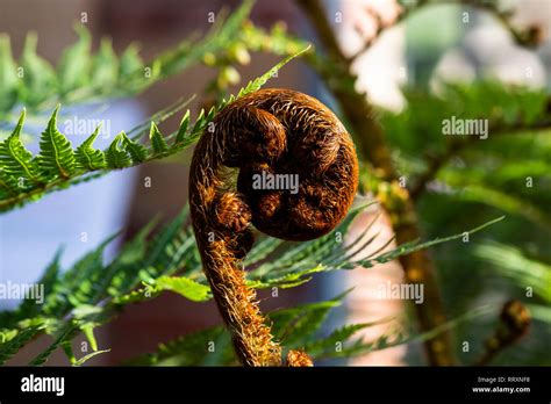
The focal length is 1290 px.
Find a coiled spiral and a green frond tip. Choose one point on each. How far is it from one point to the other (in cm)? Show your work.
Coiled spiral: at (266, 206), depth ≈ 54.1 cm
Green frond tip: at (56, 151), depth ≈ 57.1 cm
Difference across the image ≈ 9.6 cm
Depth difference = 57.1 - 54.1 = 3.0 cm
Distance = √(difference across the image² + depth difference²) = √(9.6² + 3.0²) = 10.1 cm
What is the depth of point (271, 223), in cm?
54.6
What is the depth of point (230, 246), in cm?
52.9
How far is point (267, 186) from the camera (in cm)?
54.0
